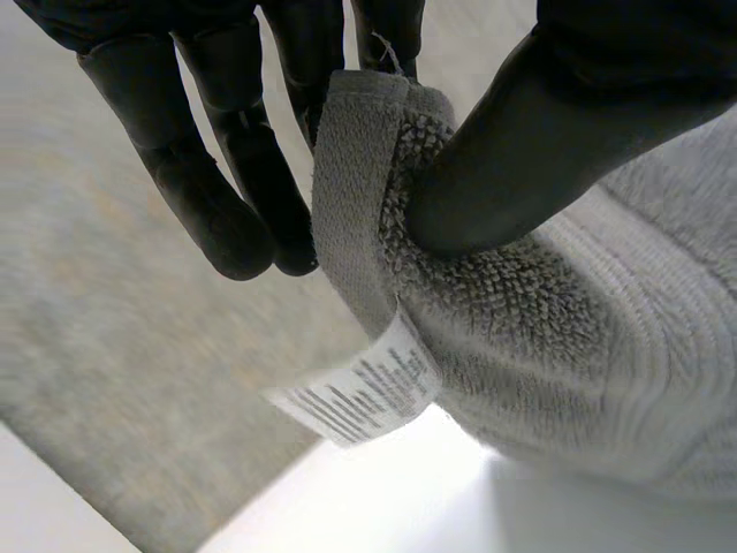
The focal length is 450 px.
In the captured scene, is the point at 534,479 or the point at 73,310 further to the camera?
the point at 73,310

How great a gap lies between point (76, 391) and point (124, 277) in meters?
0.161

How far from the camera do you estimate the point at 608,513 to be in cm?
33.0

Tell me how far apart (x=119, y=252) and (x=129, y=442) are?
0.258 m

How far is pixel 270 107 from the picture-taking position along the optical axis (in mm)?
637

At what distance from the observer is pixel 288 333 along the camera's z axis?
66.2 cm

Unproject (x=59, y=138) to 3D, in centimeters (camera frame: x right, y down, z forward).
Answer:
(-39.0, -17.8, 56.3)

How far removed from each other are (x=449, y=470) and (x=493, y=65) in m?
0.621

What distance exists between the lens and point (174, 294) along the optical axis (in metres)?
0.613

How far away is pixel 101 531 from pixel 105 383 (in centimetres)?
19.9

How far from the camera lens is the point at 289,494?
0.607 metres

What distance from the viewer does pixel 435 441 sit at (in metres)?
0.532

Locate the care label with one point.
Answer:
(358, 398)

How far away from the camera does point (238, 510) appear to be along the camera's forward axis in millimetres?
651

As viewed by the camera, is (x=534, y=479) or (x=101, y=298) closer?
(x=534, y=479)

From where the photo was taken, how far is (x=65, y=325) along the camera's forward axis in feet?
1.896

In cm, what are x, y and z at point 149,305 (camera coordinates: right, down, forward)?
(-29.6, 3.4, 60.5)
